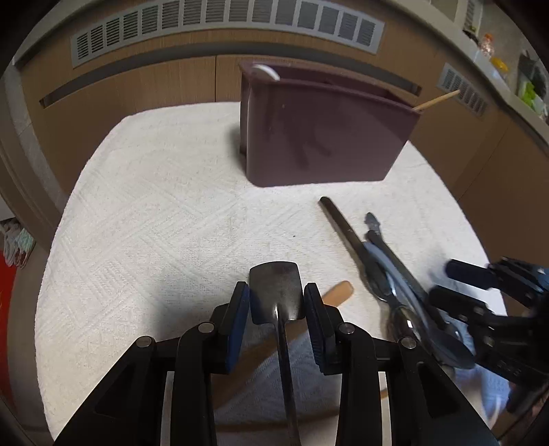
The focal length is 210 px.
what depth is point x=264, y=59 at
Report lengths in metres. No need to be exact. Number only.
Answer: 0.28
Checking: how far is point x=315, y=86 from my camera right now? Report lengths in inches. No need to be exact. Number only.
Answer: 5
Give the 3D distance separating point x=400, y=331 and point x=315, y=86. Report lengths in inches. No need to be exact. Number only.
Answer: 7
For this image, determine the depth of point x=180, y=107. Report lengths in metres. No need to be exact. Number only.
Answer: 0.30
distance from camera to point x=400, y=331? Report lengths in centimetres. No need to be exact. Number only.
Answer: 12
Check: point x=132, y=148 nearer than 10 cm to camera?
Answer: No.
